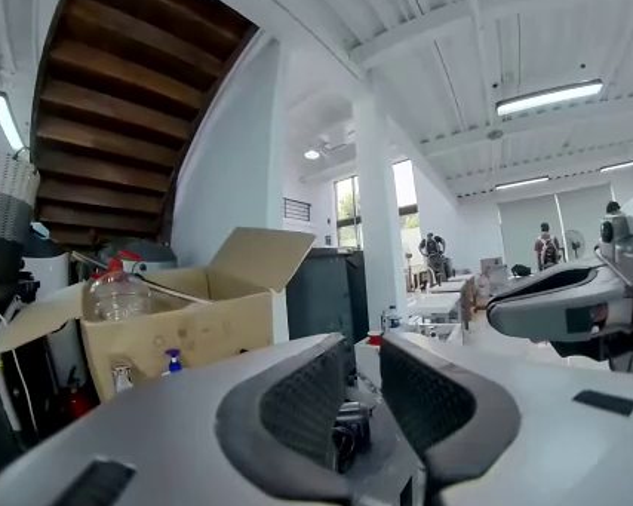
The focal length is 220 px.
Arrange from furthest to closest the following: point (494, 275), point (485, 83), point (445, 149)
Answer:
1. point (494, 275)
2. point (445, 149)
3. point (485, 83)

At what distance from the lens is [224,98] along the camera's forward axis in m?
1.588

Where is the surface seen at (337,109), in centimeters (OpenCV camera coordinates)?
(20.4, -180.8, 245.6)

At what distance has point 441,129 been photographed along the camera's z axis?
7.944ft

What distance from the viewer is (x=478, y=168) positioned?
137.36 inches

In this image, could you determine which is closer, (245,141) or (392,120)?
(245,141)

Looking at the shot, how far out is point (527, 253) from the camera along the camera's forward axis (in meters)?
3.963

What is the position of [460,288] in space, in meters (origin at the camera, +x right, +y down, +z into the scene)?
(1.735, 0.486, 2.378)

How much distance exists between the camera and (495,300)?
148 millimetres

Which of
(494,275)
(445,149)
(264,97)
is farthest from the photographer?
(494,275)

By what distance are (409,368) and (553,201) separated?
6.523m

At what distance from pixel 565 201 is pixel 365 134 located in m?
5.621

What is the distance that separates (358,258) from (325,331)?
0.735 m

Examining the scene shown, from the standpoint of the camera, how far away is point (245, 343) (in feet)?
2.163

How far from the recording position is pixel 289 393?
0.079 meters

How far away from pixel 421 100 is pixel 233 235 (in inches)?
92.21

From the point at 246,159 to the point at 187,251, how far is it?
1.033m

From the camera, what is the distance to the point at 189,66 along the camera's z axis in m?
1.149

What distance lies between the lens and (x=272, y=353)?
3.69 inches

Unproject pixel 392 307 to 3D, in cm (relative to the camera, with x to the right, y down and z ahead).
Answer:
(44.0, 33.7, 127.1)

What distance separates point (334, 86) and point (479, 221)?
4.850 meters

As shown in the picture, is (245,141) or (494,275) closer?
(245,141)
